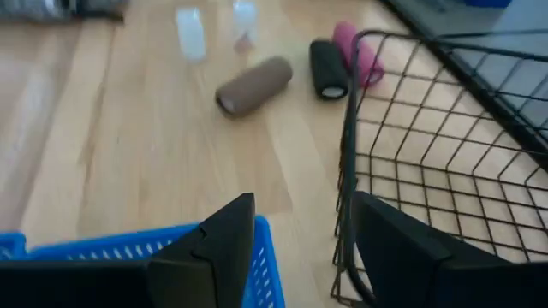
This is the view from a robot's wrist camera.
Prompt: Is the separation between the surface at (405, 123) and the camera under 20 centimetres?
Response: No

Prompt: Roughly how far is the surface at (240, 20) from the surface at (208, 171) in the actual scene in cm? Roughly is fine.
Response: 24 centimetres

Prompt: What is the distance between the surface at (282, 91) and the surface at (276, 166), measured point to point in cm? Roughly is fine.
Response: 12 centimetres

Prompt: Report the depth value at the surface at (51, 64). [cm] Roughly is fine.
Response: 36 centimetres

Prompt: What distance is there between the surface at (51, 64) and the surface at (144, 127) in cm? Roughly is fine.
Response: 18 centimetres

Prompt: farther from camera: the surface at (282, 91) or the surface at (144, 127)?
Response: The surface at (282, 91)

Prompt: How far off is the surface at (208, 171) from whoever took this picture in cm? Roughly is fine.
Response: 28 centimetres

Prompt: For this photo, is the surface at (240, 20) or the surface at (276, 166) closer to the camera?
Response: The surface at (276, 166)

